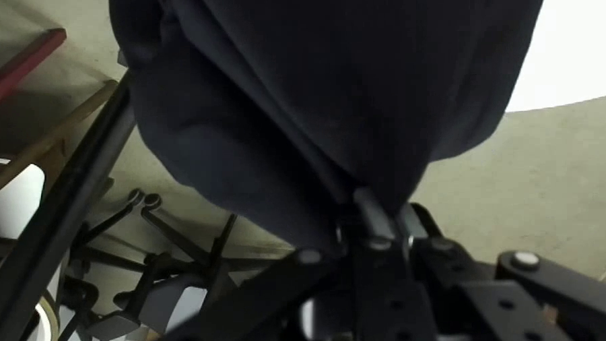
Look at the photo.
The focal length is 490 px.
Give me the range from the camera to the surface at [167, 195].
82.5 inches

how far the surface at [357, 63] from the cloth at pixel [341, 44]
0.3 inches

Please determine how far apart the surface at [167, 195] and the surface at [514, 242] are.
61.8 inches

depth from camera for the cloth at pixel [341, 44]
6.3 inches

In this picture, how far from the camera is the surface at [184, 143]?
7.3 inches

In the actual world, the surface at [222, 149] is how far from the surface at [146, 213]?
77.5 inches

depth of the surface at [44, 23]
61.1 inches

